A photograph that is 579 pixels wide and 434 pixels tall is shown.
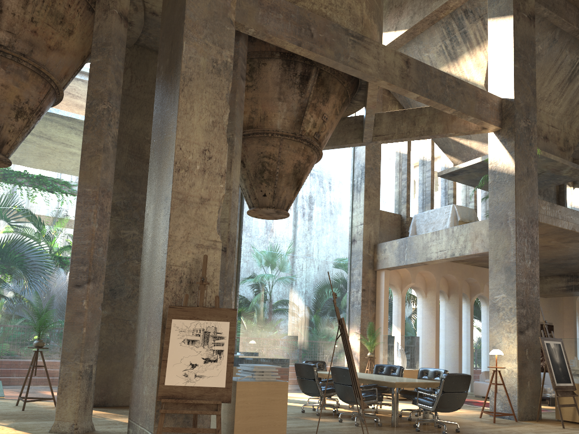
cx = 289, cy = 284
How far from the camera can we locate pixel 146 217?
20.5ft

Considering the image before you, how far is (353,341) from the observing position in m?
13.4

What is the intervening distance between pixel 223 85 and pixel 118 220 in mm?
3677

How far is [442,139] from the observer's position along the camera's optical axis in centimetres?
1409

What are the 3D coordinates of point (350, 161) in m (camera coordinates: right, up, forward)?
(7.29, 14.73, 59.56)

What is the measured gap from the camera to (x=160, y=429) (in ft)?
15.1

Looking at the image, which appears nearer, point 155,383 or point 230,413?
point 155,383

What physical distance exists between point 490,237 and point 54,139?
42897mm

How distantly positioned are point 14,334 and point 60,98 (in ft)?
97.5

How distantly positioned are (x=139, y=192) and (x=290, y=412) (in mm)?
4739

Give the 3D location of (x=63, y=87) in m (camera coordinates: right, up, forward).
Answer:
(-3.49, 3.03, 7.66)

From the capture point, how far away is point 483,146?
13.3 m

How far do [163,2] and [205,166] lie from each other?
2.73 meters

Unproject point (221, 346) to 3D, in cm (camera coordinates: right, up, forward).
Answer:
(-67, -62, 494)

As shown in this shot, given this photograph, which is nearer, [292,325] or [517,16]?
[517,16]

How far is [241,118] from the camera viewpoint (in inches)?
304

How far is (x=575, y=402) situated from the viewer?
8.83m

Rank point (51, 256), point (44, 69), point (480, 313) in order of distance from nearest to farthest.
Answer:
1. point (44, 69)
2. point (51, 256)
3. point (480, 313)

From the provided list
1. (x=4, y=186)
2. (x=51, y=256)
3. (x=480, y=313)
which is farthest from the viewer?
(x=480, y=313)

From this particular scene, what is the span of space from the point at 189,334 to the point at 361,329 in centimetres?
876

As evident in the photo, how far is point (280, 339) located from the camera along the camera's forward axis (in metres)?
48.8

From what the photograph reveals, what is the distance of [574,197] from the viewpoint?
1917 centimetres
